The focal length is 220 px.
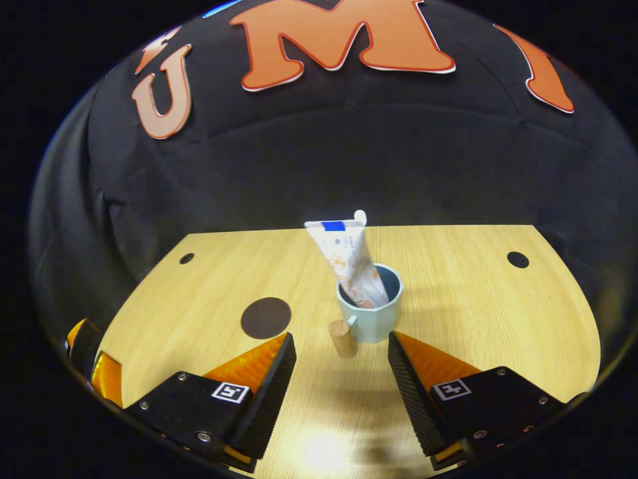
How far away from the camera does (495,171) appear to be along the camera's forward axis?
0.284 metres

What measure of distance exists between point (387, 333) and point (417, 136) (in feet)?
1.141

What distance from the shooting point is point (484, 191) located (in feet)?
1.081

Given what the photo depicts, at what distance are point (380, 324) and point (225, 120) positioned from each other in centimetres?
47.1

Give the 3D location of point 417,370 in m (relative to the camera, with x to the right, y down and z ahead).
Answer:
(0.049, 0.077, 0.081)

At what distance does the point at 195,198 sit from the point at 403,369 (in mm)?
635

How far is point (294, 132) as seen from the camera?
13.30 inches

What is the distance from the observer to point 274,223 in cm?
54.2

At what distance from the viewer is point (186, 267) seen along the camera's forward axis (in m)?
0.496

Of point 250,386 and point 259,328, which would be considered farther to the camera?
point 259,328

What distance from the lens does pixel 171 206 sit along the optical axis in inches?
23.05

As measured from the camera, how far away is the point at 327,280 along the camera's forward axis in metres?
0.373

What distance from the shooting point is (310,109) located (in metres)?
0.295

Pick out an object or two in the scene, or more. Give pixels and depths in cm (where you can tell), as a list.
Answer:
- pale blue cup (369,317): 20.5 cm
- wooden handle (341,338): 18.5 cm
- dark round coaster (266,317): 32.3 cm
- leaning white toothpaste tube (349,262)

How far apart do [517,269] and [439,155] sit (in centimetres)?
29.3

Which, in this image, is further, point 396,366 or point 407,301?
point 407,301

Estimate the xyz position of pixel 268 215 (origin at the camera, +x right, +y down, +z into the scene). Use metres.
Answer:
(-0.127, -0.069, 0.525)
